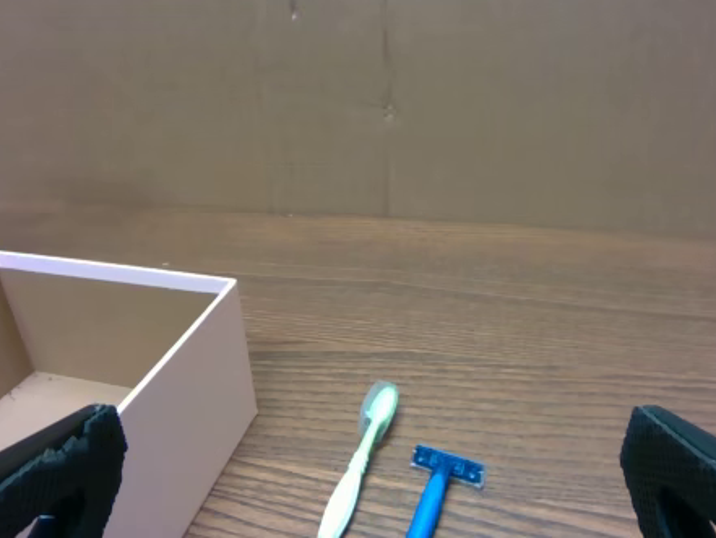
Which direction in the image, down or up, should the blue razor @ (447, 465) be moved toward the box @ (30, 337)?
up
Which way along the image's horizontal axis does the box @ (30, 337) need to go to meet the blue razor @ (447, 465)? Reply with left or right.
right
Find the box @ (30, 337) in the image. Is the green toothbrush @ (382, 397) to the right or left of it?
right
